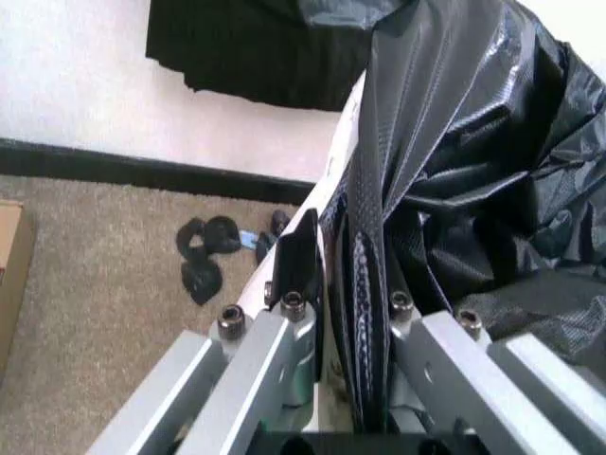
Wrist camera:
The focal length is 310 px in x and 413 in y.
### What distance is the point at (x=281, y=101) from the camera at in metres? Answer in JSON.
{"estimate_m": 0.412}

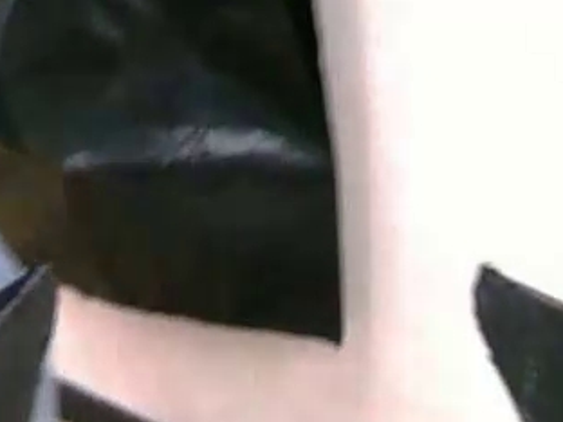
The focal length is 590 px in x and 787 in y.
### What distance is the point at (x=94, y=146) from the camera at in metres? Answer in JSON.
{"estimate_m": 0.389}

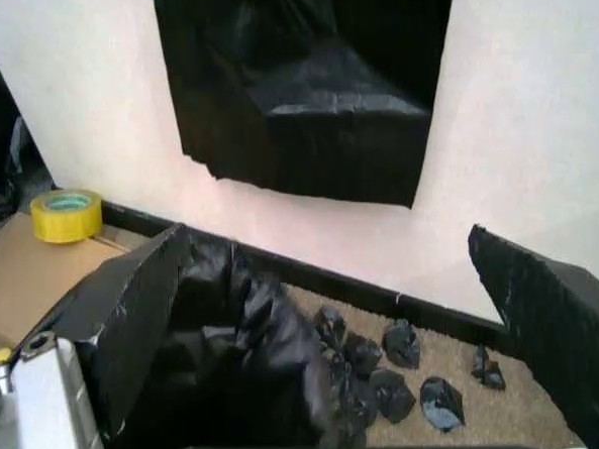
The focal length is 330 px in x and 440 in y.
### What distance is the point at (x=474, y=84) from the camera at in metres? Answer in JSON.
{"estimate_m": 0.378}

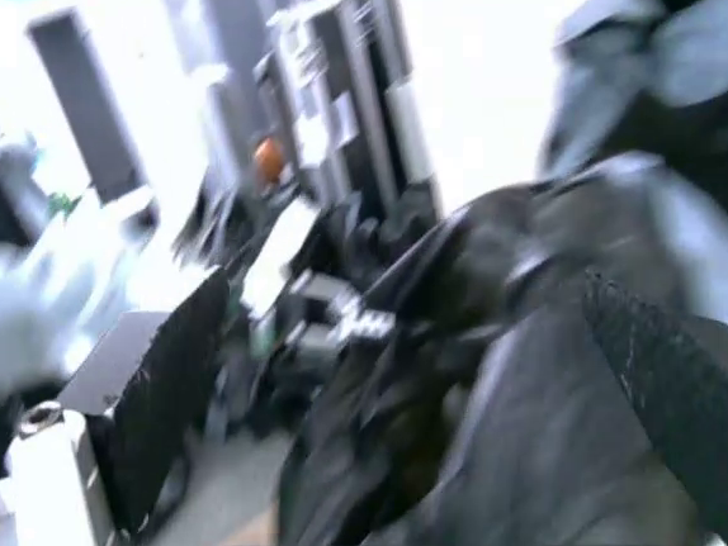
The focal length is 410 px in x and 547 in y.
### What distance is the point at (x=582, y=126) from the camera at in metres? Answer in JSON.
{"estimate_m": 0.320}

